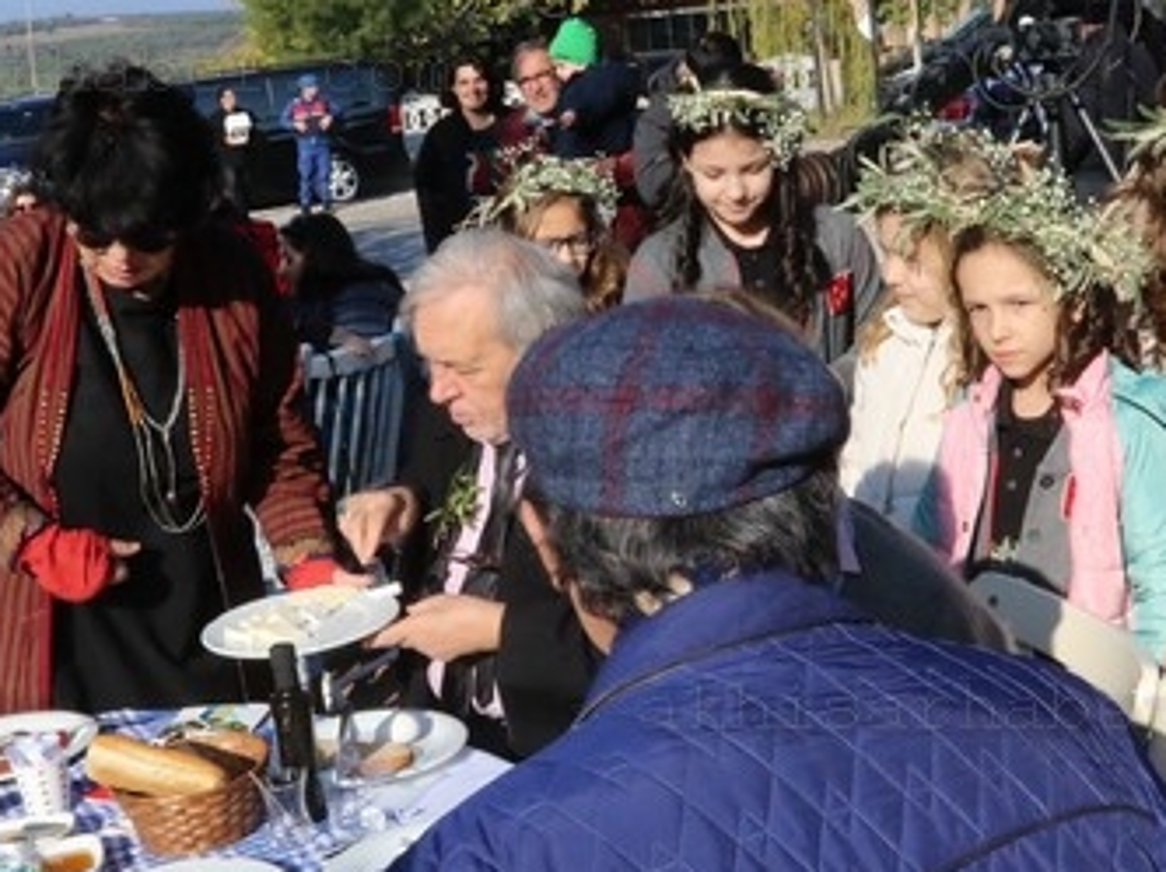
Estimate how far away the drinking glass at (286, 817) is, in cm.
251.4
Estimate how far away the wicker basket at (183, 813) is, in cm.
246.9
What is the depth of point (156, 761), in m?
2.477
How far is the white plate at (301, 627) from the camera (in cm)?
284.4
